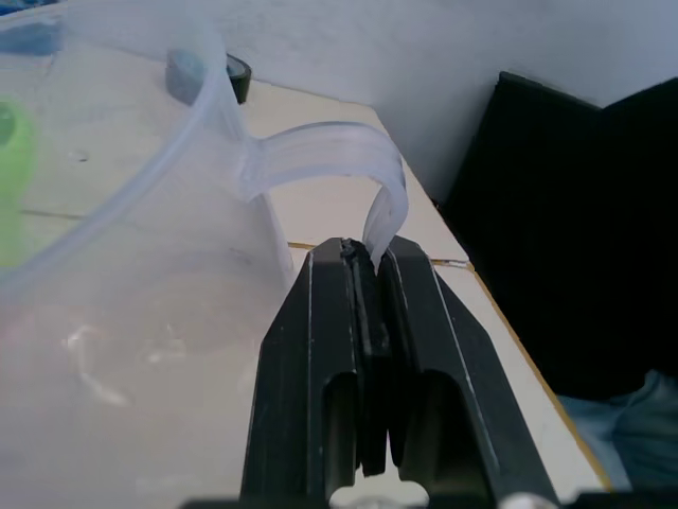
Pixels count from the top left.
**Question:** Range to the spot at pixel column 367, row 280 (mm)?
**Answer:** 71

**Question:** Range to the spot at pixel column 329, row 313 (mm)?
**Answer:** 63

**Question:** Range to the spot at pixel column 398, row 442 (mm)?
**Answer:** 64

**Question:** Range to the spot at pixel column 320, row 309 (mm)?
**Answer:** 64

